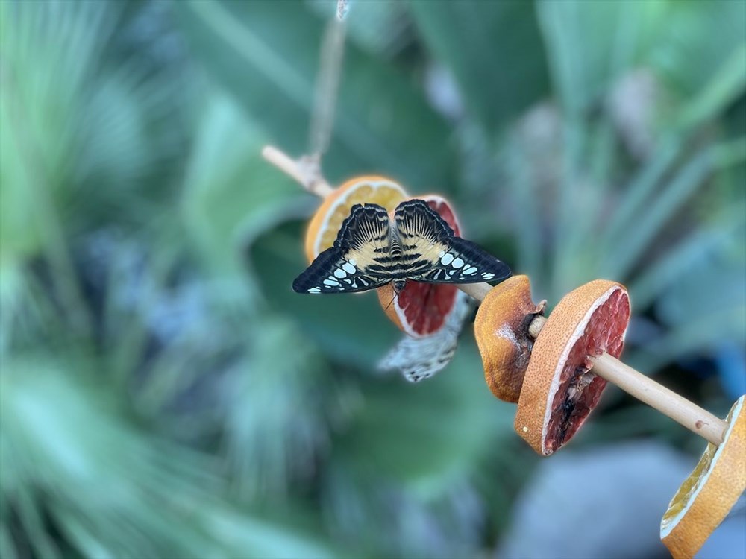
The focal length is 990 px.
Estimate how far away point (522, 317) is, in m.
0.346
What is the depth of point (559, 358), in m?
0.326
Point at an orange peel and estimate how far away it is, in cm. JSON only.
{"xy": [506, 335], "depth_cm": 34.1}
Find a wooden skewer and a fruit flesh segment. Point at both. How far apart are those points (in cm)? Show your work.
Wooden skewer: at (601, 362), depth ≈ 33.5 cm
Fruit flesh segment: at (580, 374), depth ≈ 34.5 cm
Offset across the image ≈ 0.7 cm
Depth offset = 34.5 - 33.5 = 1.0 cm
Straight-line distance = √(offset across the image² + depth offset²) = √(0.7² + 1.0²) = 1.2 cm
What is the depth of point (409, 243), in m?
0.353
